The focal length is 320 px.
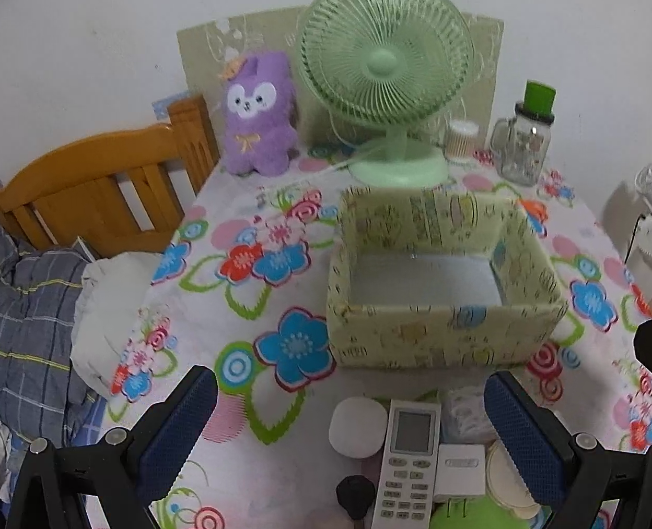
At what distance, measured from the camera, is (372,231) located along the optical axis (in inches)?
13.83

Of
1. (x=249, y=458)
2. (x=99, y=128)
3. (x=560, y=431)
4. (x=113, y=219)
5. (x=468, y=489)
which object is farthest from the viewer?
(x=113, y=219)

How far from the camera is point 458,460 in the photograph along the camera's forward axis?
19.8 centimetres

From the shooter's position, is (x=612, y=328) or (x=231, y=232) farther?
(x=231, y=232)

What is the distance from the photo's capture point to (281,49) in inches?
18.67

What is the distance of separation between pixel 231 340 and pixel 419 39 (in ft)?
1.261

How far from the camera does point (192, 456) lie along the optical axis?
9.38 inches

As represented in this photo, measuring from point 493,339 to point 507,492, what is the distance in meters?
0.133

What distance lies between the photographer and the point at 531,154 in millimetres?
431

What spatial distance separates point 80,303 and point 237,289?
50.5cm

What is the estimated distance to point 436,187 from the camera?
1.591ft

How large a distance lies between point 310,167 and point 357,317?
1.310ft

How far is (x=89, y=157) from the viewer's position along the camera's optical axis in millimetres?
578

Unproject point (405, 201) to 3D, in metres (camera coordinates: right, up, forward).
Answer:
(0.081, 0.065, 0.319)

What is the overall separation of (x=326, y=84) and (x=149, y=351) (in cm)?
38.2

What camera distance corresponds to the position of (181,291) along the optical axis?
0.376m

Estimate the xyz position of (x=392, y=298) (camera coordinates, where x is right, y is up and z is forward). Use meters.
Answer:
(0.069, -0.036, 0.331)

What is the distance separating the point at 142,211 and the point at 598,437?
973 mm

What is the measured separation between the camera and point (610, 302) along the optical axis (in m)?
0.298

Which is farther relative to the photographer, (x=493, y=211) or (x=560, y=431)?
(x=493, y=211)

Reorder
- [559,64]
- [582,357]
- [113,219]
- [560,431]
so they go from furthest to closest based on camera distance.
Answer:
[113,219], [559,64], [582,357], [560,431]

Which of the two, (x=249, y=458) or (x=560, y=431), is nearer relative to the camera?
(x=560, y=431)

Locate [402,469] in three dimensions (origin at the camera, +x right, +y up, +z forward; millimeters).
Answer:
(56, -158, 205)
